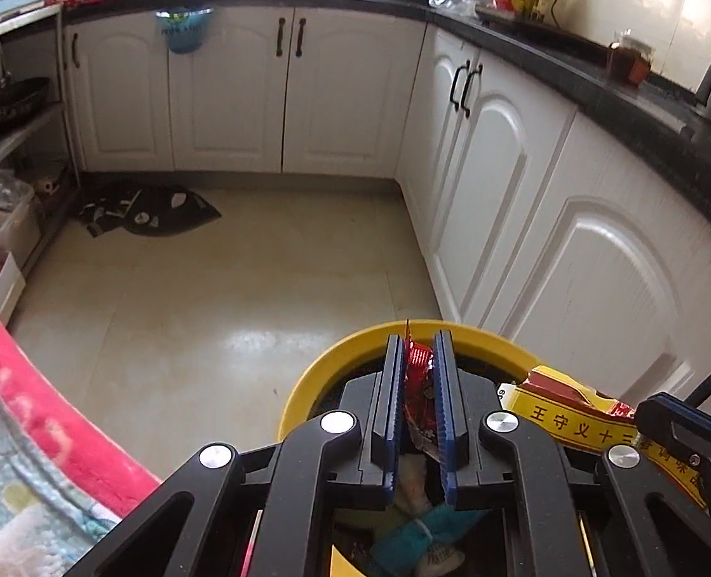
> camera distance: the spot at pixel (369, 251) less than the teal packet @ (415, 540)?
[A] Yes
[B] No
B
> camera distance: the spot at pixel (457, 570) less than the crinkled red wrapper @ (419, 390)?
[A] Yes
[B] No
B
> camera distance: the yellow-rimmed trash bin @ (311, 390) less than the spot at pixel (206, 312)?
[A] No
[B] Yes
B
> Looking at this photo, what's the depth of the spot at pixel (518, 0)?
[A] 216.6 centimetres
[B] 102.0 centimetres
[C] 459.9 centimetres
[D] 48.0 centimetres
B
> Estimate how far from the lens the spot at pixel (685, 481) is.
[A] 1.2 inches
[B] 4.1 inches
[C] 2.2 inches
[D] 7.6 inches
B
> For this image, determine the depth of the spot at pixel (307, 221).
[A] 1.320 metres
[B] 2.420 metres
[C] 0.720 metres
A
